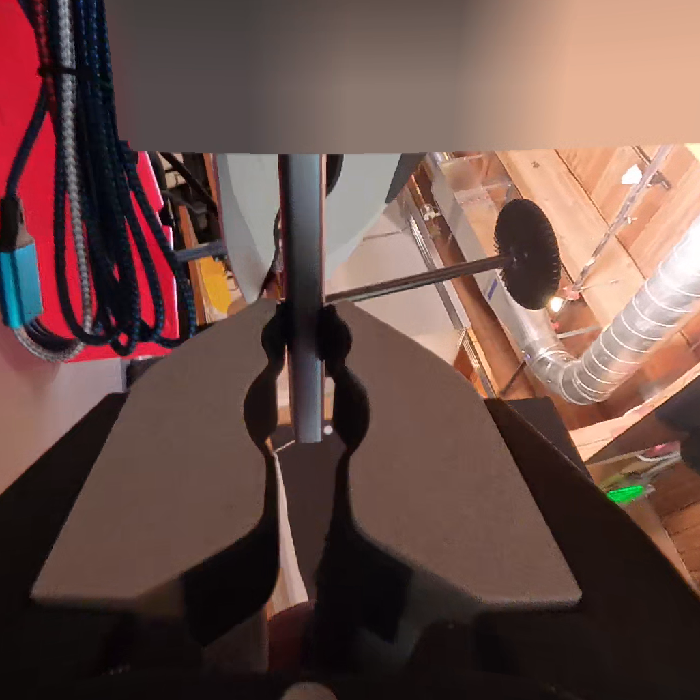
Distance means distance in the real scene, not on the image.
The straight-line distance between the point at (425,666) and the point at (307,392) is 0.1 metres.
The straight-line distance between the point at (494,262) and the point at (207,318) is 1.1 metres.
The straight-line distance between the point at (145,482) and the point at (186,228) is 2.6 metres.
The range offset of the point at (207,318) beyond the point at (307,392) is 2.1 metres.
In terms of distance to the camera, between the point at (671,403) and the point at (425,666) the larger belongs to the point at (671,403).
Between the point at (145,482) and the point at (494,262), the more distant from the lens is the point at (494,262).
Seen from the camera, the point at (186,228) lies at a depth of 2.5 metres.
